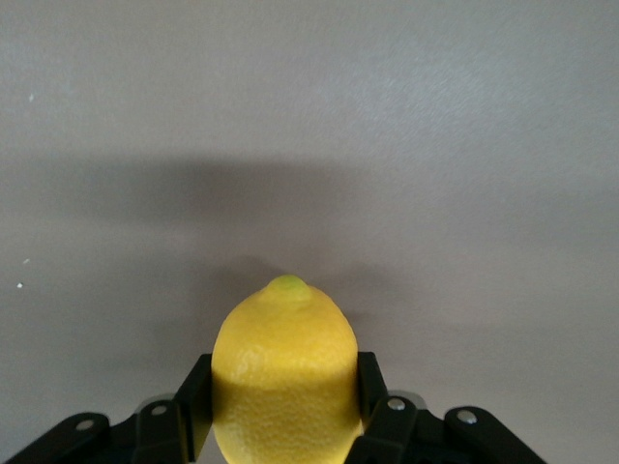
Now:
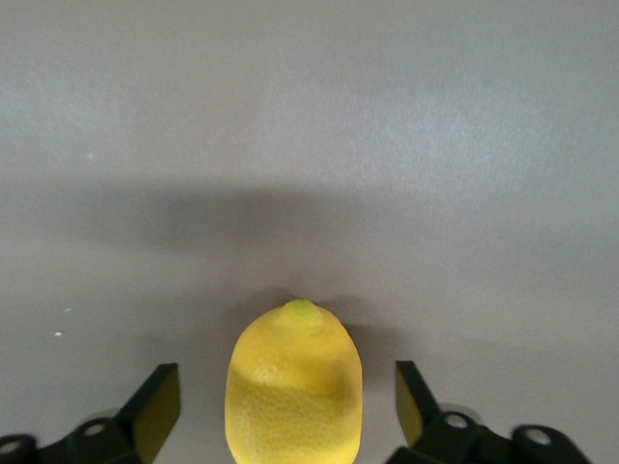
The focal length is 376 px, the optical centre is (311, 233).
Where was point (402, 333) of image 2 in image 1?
[366, 268]
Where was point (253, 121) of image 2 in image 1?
[200, 53]
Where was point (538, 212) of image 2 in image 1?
[497, 138]
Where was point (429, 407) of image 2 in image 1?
on the gripper
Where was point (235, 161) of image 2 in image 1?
[185, 98]
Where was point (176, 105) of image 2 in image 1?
[117, 39]
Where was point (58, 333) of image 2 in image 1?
[19, 287]
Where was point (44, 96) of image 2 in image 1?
out of view
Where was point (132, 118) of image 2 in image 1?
[71, 55]
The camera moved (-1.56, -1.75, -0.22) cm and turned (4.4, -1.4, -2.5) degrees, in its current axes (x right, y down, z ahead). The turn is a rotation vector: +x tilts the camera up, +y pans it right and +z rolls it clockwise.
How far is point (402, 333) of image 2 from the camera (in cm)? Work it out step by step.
In image 1: (366, 268)
Lens distortion: small
With the camera's turn undone = (366, 268) rotated by (-4.4, 1.4, 2.5) degrees = (374, 300)
Shift in y = 300 - 333 = -33 px
Pixels from centre = 300 - 233 = 67 px
Depth = (focal length × move down - pixels from centre × move ahead) / shift = (376 × (-1.75) - 67 × (-0.22)) / (-33) = (-658 - (-14.74)) / (-33) = -643.26 / (-33) = 19.5 cm
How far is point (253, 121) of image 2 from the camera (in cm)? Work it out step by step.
In image 1: (200, 53)
Lens distortion: small
With the camera's turn undone = (200, 53) rotated by (-4.4, 1.4, 2.5) degrees = (220, 84)
Shift in y = 84 - 121 = -37 px
Pixels from centre = 84 - 233 = -149 px
Depth = (focal length × move down - pixels from centre × move ahead) / shift = (376 × (-1.75) - (-149) × (-0.22)) / (-37) = (-658 - 32.78) / (-37) = -690.78 / (-37) = 18.7 cm
